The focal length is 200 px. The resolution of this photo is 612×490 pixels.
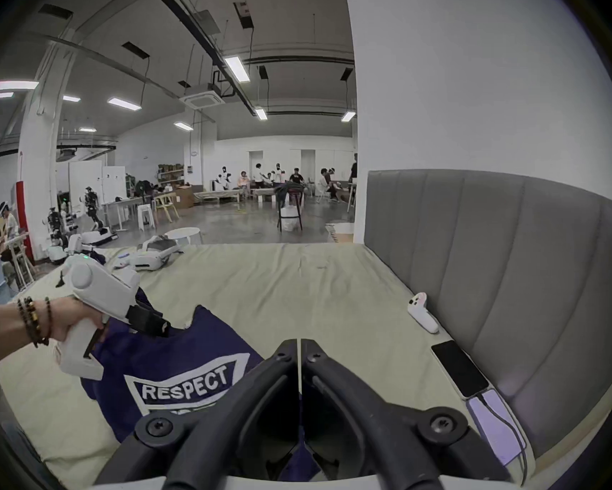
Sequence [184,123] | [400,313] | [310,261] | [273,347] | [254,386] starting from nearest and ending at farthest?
[254,386] < [273,347] < [400,313] < [310,261] < [184,123]

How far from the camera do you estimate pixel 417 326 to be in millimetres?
429

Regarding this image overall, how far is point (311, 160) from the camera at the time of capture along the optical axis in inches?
262.71

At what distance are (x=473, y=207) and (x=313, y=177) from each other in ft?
22.343

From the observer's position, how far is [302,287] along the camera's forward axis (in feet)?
2.036

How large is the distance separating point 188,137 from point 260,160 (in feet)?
10.433

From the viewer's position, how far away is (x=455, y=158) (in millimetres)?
415

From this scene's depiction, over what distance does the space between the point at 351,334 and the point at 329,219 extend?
397.6 centimetres

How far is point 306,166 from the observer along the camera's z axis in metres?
6.698

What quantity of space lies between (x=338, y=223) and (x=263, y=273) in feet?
10.762

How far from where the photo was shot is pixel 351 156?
662.9 centimetres

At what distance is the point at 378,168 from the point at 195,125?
8.185 metres

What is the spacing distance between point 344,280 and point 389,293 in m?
0.157

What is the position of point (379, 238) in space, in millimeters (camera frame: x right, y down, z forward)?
(319, -31, 850)

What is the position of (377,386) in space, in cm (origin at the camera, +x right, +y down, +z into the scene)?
(12.8, 24.5, 28.4)

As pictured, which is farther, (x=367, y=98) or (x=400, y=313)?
(x=367, y=98)

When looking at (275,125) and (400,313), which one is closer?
(400,313)

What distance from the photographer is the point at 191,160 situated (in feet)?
21.224

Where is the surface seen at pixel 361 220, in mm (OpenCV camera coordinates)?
(368, -162, 1314)

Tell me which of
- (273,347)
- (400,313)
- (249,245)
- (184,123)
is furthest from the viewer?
(184,123)

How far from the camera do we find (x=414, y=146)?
622 mm

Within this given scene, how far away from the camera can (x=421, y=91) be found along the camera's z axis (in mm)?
504

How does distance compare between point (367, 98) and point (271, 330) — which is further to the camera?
point (367, 98)
